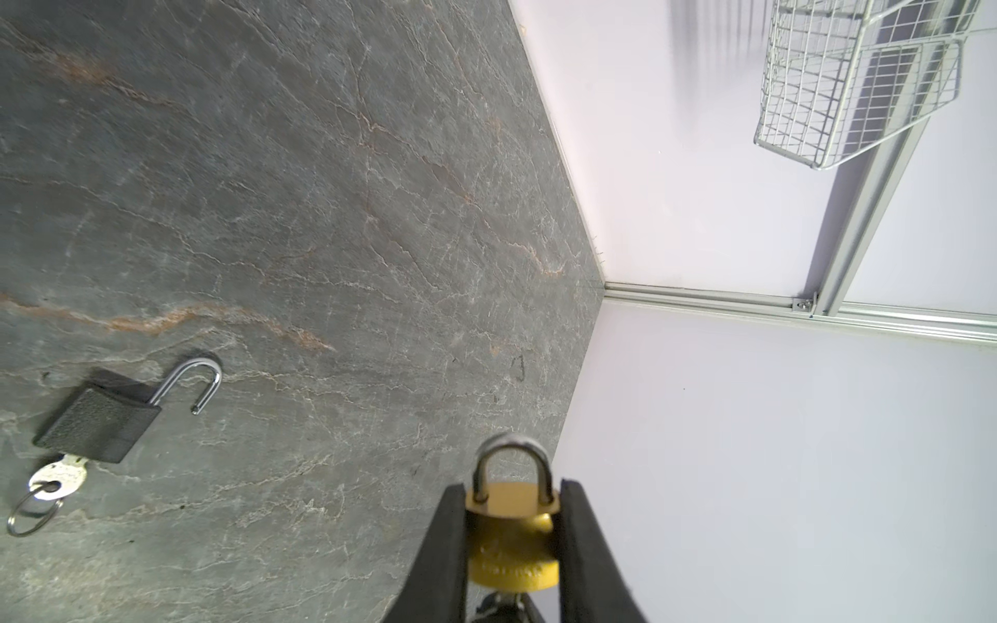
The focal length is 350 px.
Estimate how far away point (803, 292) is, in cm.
63.8
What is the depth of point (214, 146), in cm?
20.2
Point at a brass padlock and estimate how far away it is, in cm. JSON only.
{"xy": [510, 509], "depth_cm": 8.0}
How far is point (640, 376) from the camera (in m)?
0.71
